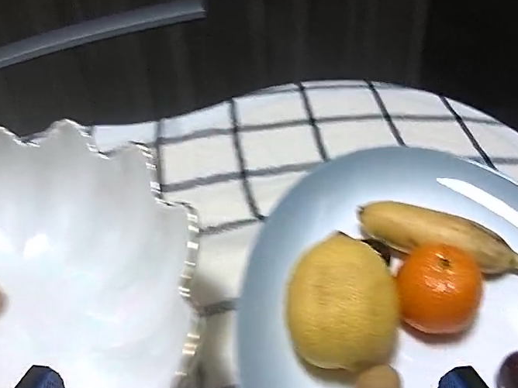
> Based on this photo, what's the distance between the scalloped white bowl at 73,231 and the banana at 396,224? Give it in centimeters. Digits only.
19.8
> Estimate the dimpled lemon's real width, not how big it looks in the image. Give it in centimeters. Digits only.
5.0
> Who's farther from the camera here, the dimpled lemon or the scalloped white bowl?
scalloped white bowl
> Estimate how far from the lens the banana is. Give it in centimeters. Digits only.
26.1
